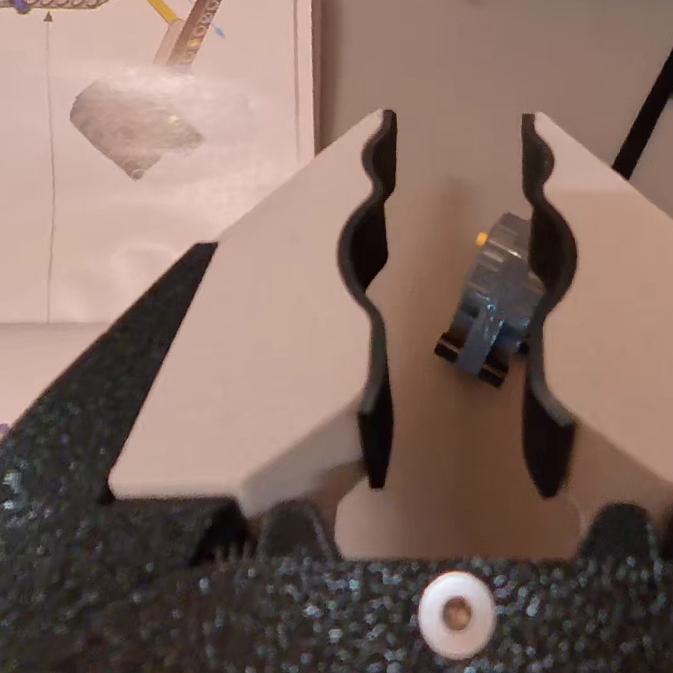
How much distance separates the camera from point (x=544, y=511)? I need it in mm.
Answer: Roughly 220 mm from the viewpoint.
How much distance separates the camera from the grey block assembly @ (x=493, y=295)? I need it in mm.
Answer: Roughly 183 mm from the viewpoint.
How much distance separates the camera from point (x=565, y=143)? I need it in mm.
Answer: Roughly 109 mm from the viewpoint.
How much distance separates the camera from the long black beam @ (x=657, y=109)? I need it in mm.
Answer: Roughly 219 mm from the viewpoint.
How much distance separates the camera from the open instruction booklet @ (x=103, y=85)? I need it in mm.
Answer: Roughly 218 mm from the viewpoint.
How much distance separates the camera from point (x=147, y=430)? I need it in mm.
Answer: Roughly 78 mm from the viewpoint.
